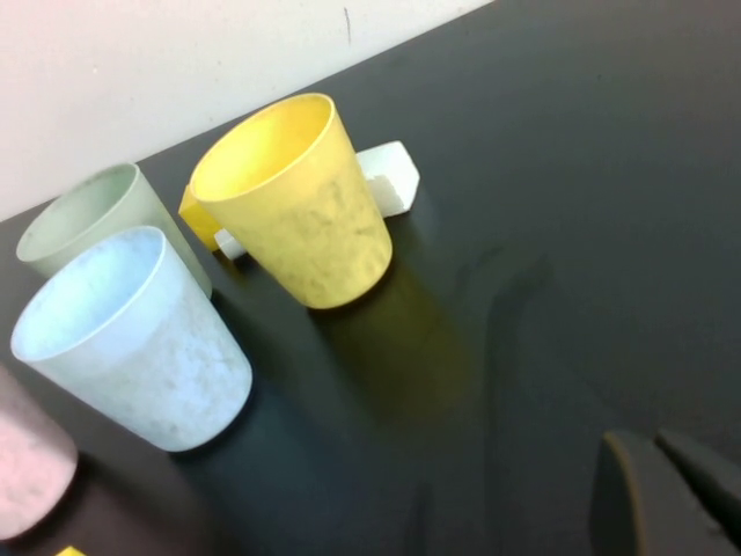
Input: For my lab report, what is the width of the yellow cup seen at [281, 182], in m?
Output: 0.066 m, roughly.
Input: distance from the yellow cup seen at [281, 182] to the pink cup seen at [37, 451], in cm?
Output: Around 17.7 cm, point to point.
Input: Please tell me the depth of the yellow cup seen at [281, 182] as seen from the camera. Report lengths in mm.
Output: Roughly 299 mm.
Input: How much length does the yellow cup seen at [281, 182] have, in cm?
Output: Roughly 10.6 cm.
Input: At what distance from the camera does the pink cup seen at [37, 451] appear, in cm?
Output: The depth is 33.7 cm.
